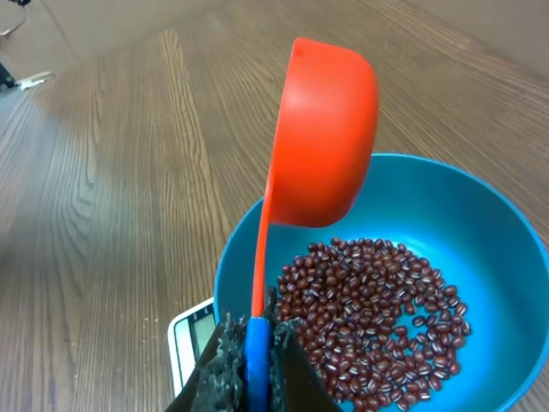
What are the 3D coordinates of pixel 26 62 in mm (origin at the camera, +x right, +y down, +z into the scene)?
(-550, -319, 803)

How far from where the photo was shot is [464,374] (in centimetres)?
20.1

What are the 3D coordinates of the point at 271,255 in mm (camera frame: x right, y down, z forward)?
(-2, 35, 265)

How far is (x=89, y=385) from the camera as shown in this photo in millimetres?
305

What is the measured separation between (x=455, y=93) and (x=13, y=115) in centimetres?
80.0

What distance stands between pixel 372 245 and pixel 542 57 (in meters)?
0.312

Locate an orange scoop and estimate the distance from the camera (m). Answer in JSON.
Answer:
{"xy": [328, 131], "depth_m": 0.104}

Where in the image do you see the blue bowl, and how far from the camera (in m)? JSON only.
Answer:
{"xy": [498, 239], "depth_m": 0.207}

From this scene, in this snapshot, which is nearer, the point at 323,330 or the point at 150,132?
the point at 323,330

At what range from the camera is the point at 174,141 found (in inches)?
20.05

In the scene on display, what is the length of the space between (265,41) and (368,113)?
0.589 m

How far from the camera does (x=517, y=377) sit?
15.5 cm

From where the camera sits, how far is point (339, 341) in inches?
8.99

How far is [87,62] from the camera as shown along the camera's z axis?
2.674 ft

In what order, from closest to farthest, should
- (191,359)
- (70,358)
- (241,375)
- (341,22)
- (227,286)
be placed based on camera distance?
(241,375) → (227,286) → (191,359) → (70,358) → (341,22)

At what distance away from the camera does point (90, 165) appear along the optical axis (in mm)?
527

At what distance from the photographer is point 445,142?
379 millimetres

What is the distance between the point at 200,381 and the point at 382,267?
21.1 centimetres

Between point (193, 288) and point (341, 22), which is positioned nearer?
point (193, 288)
